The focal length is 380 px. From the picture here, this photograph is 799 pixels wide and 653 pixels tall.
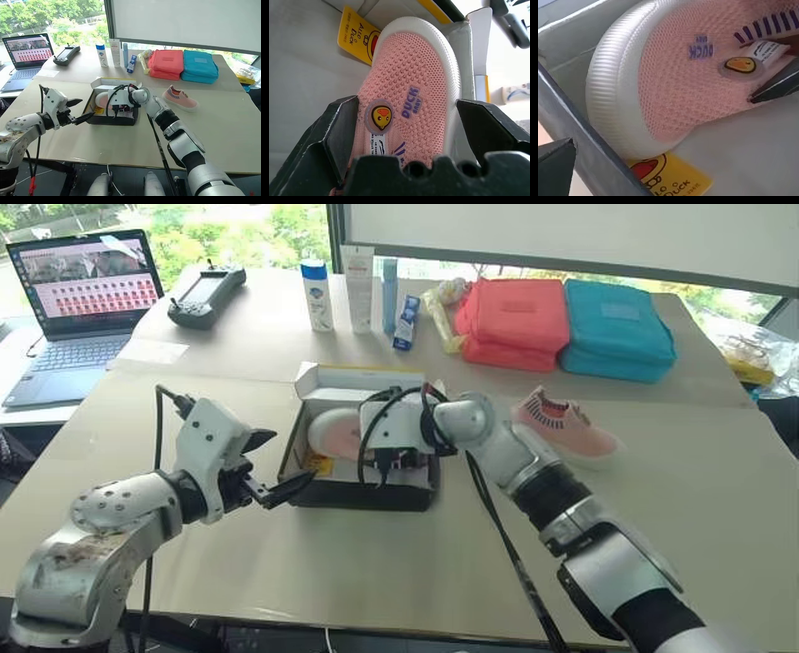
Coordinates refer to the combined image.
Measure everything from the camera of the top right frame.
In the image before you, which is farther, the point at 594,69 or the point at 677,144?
the point at 677,144

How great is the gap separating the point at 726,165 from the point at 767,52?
0.222ft

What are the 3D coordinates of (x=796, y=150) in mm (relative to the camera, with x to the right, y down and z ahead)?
(71, 30, 204)

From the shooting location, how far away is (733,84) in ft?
0.650

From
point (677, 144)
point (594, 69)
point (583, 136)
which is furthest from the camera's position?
point (677, 144)

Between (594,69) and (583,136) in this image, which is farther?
(594,69)

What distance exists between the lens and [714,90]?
0.640ft

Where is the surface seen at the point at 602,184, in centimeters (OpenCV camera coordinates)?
(-2.4, 3.2, 13.6)

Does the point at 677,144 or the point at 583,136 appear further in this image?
the point at 677,144

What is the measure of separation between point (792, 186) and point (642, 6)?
0.120 m

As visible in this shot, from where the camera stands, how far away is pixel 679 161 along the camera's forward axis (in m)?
0.200

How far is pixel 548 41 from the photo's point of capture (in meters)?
0.190

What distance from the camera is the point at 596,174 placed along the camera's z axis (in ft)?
0.448

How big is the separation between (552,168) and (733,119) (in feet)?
0.505

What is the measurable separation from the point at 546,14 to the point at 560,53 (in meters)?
0.054

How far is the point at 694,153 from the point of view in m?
0.207

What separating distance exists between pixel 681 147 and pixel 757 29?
0.081 metres

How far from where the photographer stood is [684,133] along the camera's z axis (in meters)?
0.198

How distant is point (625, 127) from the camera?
0.563ft

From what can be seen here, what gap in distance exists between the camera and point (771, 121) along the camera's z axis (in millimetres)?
219

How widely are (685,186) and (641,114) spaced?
4.6 cm

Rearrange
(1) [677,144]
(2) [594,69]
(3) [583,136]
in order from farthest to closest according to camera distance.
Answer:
(1) [677,144]
(2) [594,69]
(3) [583,136]

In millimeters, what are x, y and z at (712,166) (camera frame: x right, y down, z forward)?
(24, 38, 201)
